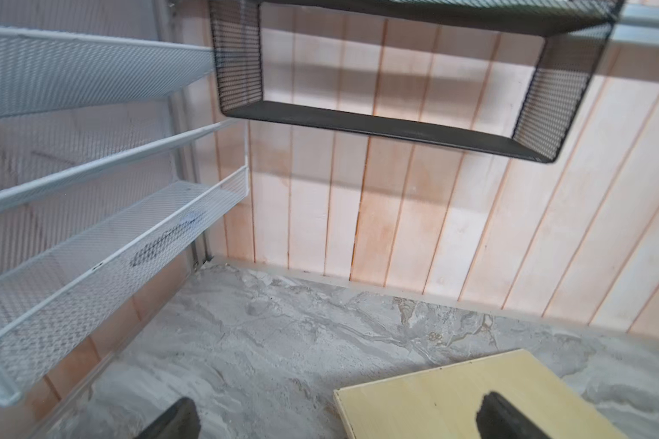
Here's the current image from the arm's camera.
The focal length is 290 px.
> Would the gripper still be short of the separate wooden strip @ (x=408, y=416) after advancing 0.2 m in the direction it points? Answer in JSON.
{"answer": false}
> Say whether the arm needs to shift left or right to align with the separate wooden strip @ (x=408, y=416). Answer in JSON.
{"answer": "right"}
